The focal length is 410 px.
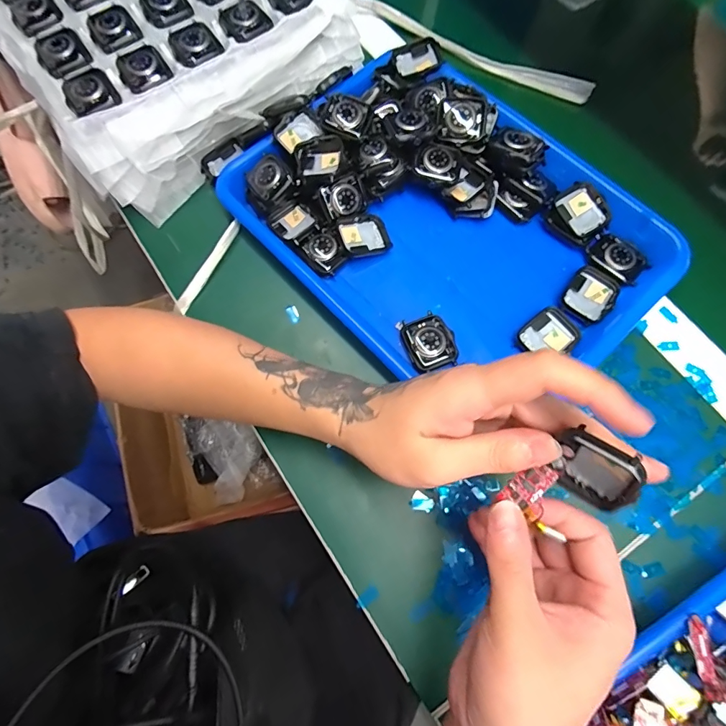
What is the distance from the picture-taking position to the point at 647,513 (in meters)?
0.29

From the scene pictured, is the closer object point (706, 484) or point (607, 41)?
point (706, 484)

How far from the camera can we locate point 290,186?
1.156 feet

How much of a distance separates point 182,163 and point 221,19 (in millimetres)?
124

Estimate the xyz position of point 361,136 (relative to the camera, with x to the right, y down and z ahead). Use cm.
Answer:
(-0.2, -19.6, 35.5)

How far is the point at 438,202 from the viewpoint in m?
0.36

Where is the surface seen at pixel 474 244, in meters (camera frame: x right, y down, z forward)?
(0.098, -0.104, 0.359)

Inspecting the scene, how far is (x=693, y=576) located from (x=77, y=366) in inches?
17.64

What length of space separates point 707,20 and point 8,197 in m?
1.77

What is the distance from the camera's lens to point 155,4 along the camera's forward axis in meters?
0.36

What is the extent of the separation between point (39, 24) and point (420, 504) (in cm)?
51.1

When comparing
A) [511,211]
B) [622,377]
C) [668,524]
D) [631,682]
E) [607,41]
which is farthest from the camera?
[607,41]

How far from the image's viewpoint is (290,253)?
0.35 m

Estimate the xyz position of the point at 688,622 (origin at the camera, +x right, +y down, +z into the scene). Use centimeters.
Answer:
(19.8, 15.7, 24.9)

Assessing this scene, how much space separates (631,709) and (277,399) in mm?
271

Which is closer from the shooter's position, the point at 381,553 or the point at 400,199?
the point at 381,553

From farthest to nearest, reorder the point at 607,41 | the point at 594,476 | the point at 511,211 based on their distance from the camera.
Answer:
the point at 607,41 → the point at 511,211 → the point at 594,476

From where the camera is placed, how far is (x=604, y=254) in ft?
1.13

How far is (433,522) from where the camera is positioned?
0.976ft

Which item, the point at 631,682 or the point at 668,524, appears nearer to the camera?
the point at 631,682

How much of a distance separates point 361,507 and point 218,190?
0.29 meters

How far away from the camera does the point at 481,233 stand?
0.36 metres

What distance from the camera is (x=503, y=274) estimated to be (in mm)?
352
